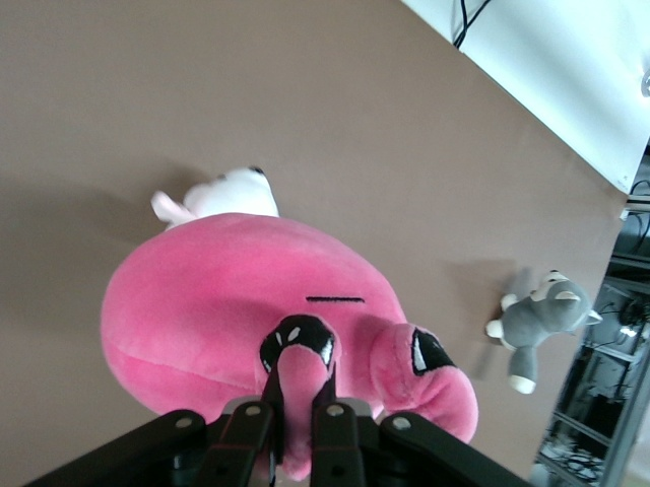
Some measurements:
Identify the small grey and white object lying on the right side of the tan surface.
A plush animal toy

Check whether pixel (x=418, y=428) lies at a greater depth than the pink toy at pixel (x=218, y=305). (yes/no)
no

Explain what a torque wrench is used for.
A torque wrench is used to tighten a fastener to a specific torque.

distance the pink toy at pixel (x=218, y=305) and pixel (x=447, y=302)
Use centimetres. No need to be exact.
70 centimeters

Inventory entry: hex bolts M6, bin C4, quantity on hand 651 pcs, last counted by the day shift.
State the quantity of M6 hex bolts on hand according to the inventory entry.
There are 651 pcs of M6 hex bolts on hand.

How far from the camera would you say pixel (x=143, y=309) is, in centimetres? No need to be exact.
18 centimeters

What depth would a depth sensor at the camera report for pixel (x=117, y=110), in centimetres? No need to be exact.
47 centimeters

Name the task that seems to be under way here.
Picking up a plush toy

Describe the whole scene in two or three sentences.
A black two-fingered gripper is at a large pink plush toy with black and white markings, lying on a tan surface. A white stuffed toy is partly hidden behind it, and a small grey and white plush animal lies off to the right. A white surface with dark cables shows in the top right corner, with metal framing below it.

